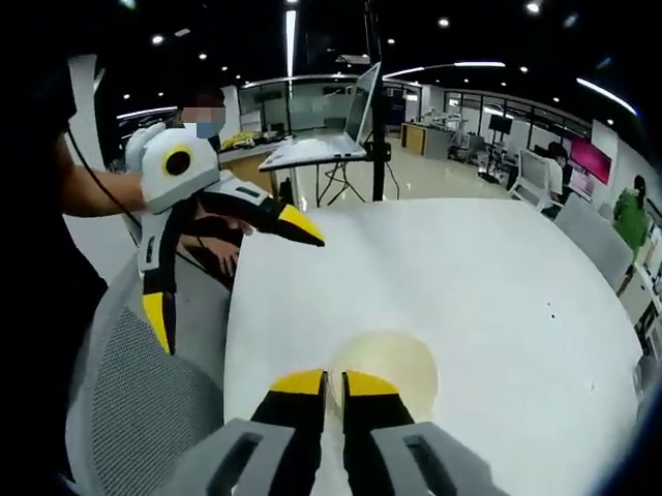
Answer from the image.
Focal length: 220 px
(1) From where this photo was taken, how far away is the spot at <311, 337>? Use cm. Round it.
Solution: 29 cm
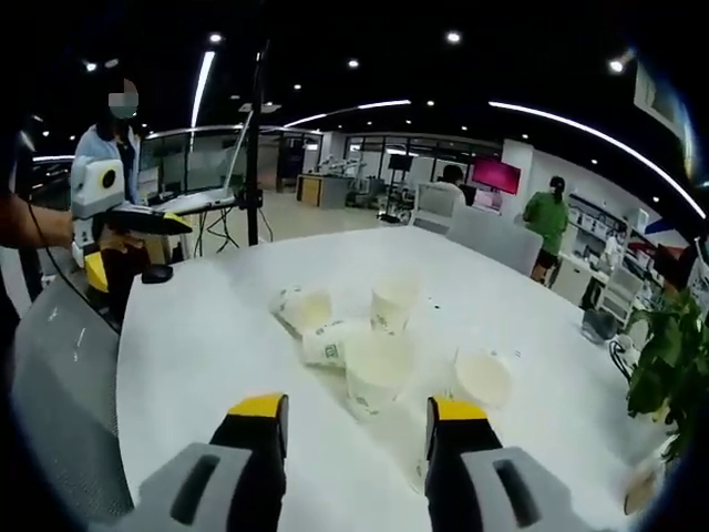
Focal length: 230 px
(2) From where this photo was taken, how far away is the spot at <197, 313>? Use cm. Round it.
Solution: 36 cm
